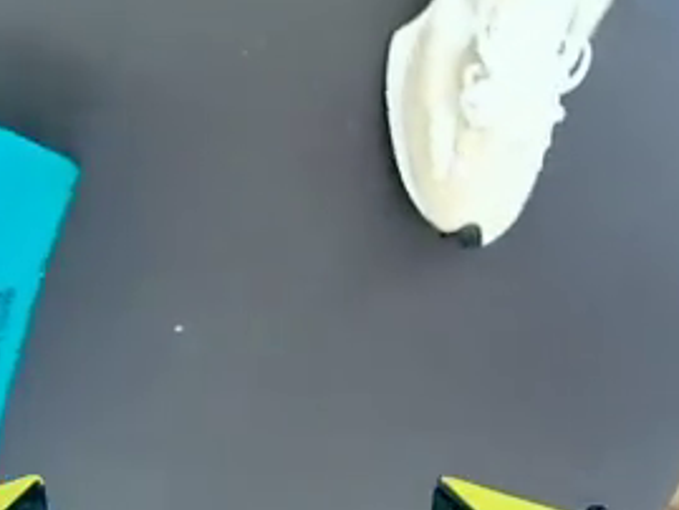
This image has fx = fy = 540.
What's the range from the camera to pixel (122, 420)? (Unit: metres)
I'd say 0.326 m.
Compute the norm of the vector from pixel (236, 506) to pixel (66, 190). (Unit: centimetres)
Just about 24.8 cm.
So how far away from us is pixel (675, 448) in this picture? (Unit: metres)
Estimated at 0.453 m.
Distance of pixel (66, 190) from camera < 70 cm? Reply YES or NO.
YES.
